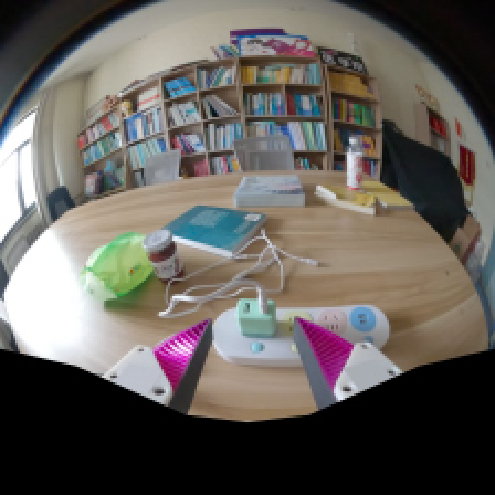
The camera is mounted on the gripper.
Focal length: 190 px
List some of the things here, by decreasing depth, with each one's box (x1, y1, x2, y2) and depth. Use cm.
1. gray chair: [144, 150, 181, 186], 174.2 cm
2. wooden bookshelf: [115, 55, 382, 190], 171.0 cm
3. gray chair: [234, 135, 296, 170], 133.4 cm
4. gray book: [234, 175, 305, 208], 58.3 cm
5. yellow book: [362, 181, 413, 210], 56.1 cm
6. yellow book: [314, 183, 376, 214], 55.0 cm
7. clear bottle: [347, 137, 365, 190], 53.3 cm
8. teal book: [164, 206, 265, 259], 46.0 cm
9. green plastic bag: [80, 232, 152, 301], 30.8 cm
10. glass jar: [144, 230, 183, 283], 29.5 cm
11. white power strip: [212, 305, 389, 367], 20.4 cm
12. green charger: [236, 298, 278, 338], 19.0 cm

